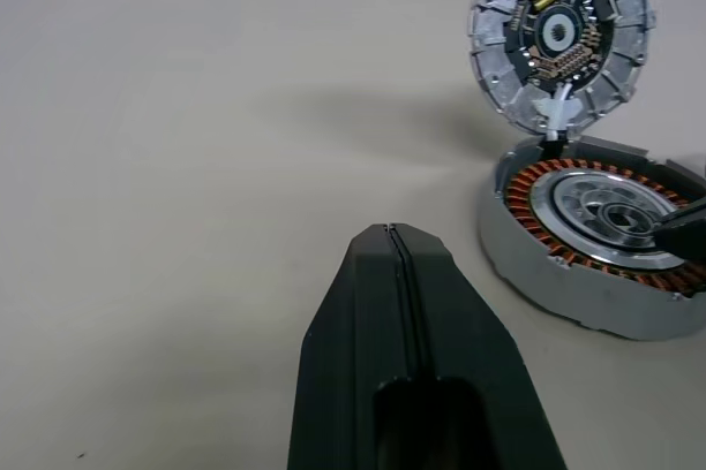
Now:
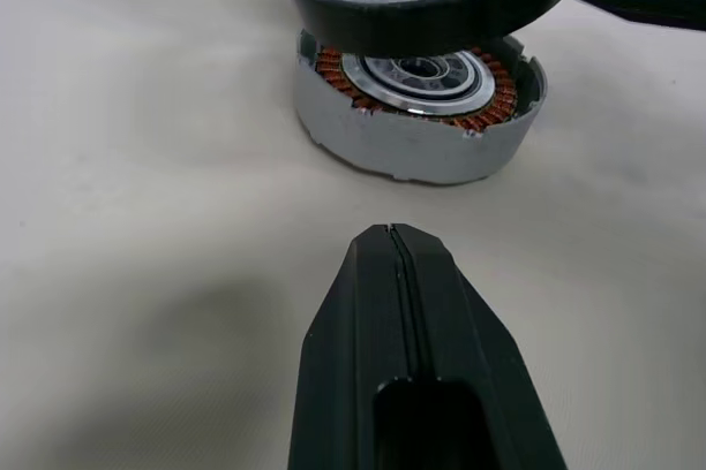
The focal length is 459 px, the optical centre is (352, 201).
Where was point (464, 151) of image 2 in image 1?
[666, 313]
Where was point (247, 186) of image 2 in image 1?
hidden
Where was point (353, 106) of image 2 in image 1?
[549, 254]
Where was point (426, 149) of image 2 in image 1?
[623, 305]
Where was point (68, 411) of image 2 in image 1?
out of view
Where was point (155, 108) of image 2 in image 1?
[353, 224]
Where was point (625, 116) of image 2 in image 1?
out of view
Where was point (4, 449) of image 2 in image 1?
out of view
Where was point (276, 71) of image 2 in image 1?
[459, 196]
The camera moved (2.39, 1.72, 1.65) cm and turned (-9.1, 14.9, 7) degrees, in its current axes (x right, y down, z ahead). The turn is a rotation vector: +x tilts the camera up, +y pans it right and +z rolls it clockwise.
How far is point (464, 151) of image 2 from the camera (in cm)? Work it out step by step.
Match in image 1: (666, 313)
Lens distortion: small
Without the rotation = (666, 313) rotated by (9.1, -14.9, -7) degrees = (516, 202)
Shift in x = 516 - 464 = 52 px
Pixels from centre = 516 - 352 = 164 px
Depth = (focal length * move right - pixels from centre * move ahead) / shift = (459 * 2.39 - 164 * 1.65) / 52 = (1097.01 - 270.6) / 52 = 826.41 / 52 = 15.9 cm
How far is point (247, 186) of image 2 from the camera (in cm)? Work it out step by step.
Match in image 1: hidden, so can't triangulate
Depth ≈ 15.2 cm
